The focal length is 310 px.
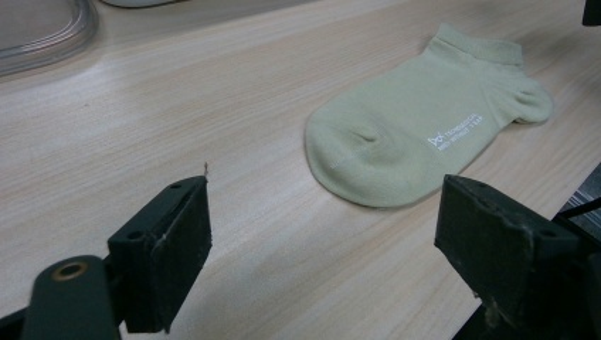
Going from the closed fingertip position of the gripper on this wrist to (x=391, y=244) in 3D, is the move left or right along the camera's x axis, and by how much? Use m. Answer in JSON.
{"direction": "right", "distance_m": 0.033}

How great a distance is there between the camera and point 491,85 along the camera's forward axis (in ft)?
0.759

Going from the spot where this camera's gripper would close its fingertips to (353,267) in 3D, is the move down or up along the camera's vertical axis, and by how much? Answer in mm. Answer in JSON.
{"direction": "down", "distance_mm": 35}

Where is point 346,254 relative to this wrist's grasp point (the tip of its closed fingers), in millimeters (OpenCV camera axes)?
(11, 30, 23)

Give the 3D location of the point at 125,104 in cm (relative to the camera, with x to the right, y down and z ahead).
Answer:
(-9.0, -3.4, 15.7)

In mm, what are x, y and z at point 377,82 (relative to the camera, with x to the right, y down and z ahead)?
(52, -59, 206)

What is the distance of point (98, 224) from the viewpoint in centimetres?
12.3

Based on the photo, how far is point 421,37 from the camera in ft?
0.815

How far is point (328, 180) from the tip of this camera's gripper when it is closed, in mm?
42

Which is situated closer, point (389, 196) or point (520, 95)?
point (389, 196)

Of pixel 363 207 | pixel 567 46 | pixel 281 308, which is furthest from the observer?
pixel 567 46

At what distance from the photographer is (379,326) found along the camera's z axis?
12.3cm

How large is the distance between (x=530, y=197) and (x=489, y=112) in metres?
0.066

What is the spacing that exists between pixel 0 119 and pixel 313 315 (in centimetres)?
16.4

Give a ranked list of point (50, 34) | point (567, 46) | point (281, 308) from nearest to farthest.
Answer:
point (281, 308) < point (50, 34) < point (567, 46)

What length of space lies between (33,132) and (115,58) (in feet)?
0.194

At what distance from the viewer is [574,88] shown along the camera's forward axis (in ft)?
0.831

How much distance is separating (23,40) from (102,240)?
0.130 meters

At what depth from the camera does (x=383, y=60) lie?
0.221m

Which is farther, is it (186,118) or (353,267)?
(186,118)

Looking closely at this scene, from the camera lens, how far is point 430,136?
7.40 inches

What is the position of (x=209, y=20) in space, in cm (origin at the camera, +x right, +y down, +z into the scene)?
(-6.2, -10.1, 20.6)

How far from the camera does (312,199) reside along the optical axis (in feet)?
0.486

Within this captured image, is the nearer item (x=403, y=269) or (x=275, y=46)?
(x=403, y=269)

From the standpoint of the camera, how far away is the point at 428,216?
6.14 inches

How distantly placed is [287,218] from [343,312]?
45 millimetres

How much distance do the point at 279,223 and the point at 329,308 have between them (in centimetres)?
4.1
